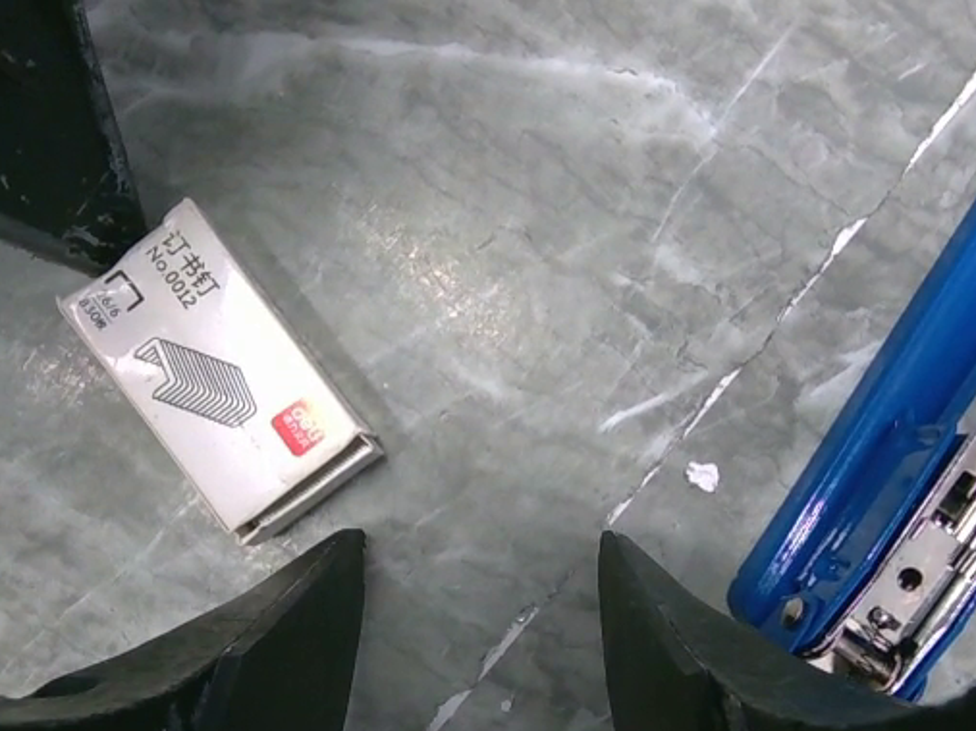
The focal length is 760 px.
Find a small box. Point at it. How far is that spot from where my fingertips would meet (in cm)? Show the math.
Where the fingertips would meet: at (479, 553), depth: about 14.9 cm
Small box: at (180, 326), depth: about 13.6 cm
Forward = object depth - fingertip depth = 13.6 - 14.9 = -1.3 cm
Right of the fingertips: about -5.3 cm
Down from the fingertips: about -4.2 cm
Distance = sqrt(forward^2 + right^2 + down^2) = sqrt((-1.3)^2 + (-5.3)^2 + (-4.2)^2) = 6.9 cm
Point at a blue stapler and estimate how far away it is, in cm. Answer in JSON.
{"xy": [901, 521], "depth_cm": 13.3}
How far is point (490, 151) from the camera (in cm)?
15.2
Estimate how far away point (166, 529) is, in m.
0.152
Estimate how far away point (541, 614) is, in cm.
15.4
